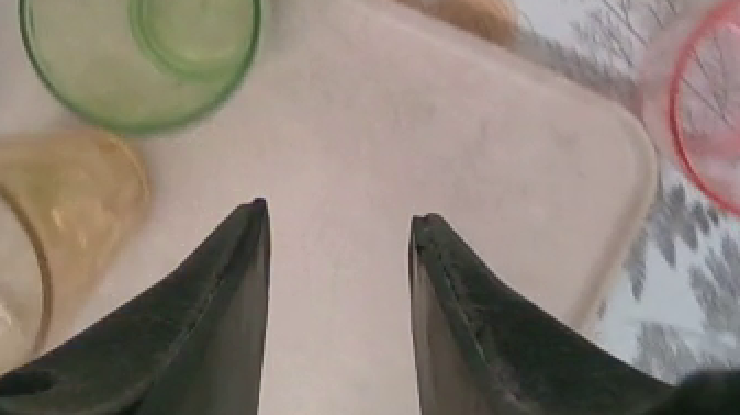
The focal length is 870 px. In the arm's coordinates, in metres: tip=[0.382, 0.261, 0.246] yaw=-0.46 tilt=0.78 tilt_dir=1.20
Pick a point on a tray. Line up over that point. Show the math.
Tray: at (389, 121)
Going straight down, the gripper lands at: (391, 113)
Gap right in the picture ≈ 0.000 m
Gap up in the picture ≈ -0.004 m
Picture right, in the arm's axes = (cos(yaw), sin(yaw)) = (cos(-0.46), sin(-0.46)) = (0.896, -0.444)
Picture up, in the arm's axes = (-sin(yaw), cos(yaw)) = (0.444, 0.896)
Move = gap right × picture right + gap up × picture up = 0.000 × (0.896, -0.444) + (-0.004) × (0.444, 0.896) = (-0.002, -0.004) m
Goal = tip + move = (0.382, 0.261) + (-0.002, -0.004) = (0.380, 0.257) m
Distance to move = √((-0.002)² + (-0.004)²) = 0.004 m
Lined up already (within 0.02 m)? 0.004 < 0.02, so yes
